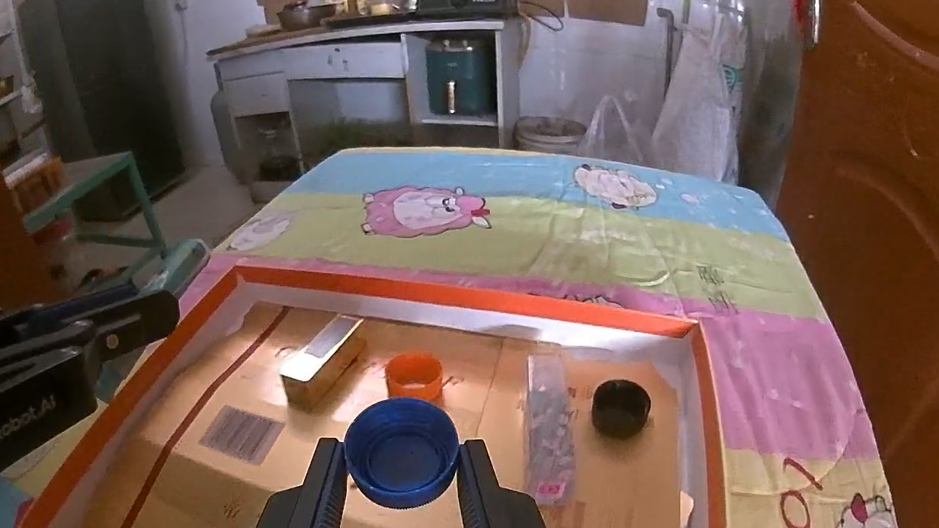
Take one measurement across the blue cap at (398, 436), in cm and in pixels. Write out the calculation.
Physical size ≈ 3.1 cm
Edge pixels: (391, 397), (413, 507)
Apparent size = √((413 − 391)² + (507 − 397)²) = 112 px
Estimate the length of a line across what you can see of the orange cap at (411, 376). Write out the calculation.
Physical size ≈ 3.0 cm
Edge pixels: (385, 376), (441, 376)
Apparent size = 441 − 385 = 56 px
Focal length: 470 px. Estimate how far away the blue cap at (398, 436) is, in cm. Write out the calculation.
Depth = focal length × physical size / apparent size = 470 × 3.1 / 112 = 13.0 cm
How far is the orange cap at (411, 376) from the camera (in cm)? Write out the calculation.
Depth = focal length × physical size / apparent size = 470 × 3.0 / 56 = 25.2 cm
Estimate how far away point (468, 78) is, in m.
1.475
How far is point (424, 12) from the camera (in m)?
1.268
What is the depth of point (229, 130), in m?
1.996
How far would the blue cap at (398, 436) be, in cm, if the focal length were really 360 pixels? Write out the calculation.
Depth = focal length × physical size / apparent size = 360 × 3.1 / 112 = 10.0 cm
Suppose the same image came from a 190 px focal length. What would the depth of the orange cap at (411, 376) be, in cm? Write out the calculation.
Depth = focal length × physical size / apparent size = 190 × 3.0 / 56 = 10.2 cm
